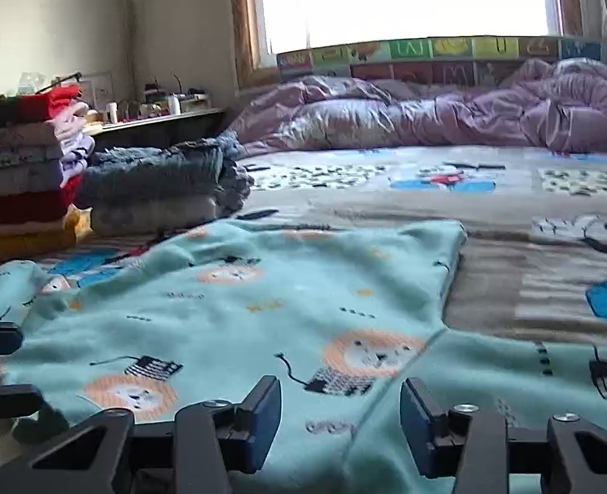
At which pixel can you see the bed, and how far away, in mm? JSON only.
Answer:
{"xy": [502, 244], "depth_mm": 452}

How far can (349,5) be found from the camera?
1.866 m

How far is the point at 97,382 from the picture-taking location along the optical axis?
0.877ft

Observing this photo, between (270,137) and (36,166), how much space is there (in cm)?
114.1

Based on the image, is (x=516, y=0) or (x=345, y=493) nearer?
(x=345, y=493)

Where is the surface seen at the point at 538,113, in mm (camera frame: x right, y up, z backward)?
(740, 441, -1302)

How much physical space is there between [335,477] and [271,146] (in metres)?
1.548

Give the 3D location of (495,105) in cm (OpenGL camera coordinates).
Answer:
(64.4, 49.3, -143.1)

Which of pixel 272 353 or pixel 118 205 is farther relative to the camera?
pixel 118 205

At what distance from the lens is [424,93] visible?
1.682 metres

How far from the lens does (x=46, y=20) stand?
1.861 meters

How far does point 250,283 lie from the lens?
1.313 feet

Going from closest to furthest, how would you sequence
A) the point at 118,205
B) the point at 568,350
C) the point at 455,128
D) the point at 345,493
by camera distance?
the point at 345,493, the point at 568,350, the point at 118,205, the point at 455,128

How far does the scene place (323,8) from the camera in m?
1.923

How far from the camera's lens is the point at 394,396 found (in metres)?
0.217

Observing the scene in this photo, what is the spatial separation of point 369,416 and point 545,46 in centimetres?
177.0

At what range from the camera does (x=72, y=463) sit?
0.073 m

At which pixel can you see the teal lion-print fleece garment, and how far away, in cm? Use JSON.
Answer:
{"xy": [248, 306], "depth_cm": 35.5}

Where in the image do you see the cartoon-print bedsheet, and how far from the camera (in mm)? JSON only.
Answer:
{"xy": [563, 256], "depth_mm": 403}

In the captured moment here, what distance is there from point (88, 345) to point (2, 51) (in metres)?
2.100
